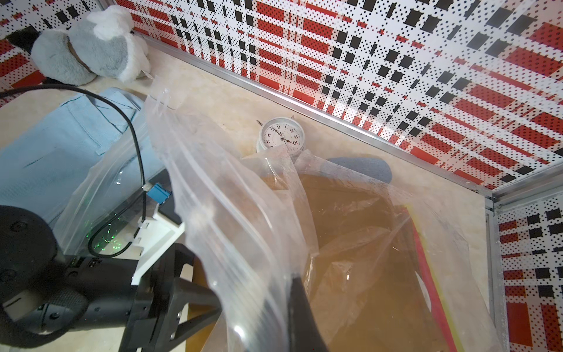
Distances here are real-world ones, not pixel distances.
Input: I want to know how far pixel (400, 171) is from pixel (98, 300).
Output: roughly 59.3 cm
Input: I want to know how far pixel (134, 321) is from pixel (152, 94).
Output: roughly 53.3 cm
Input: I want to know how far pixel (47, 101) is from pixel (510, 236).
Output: roughly 114.3 cm
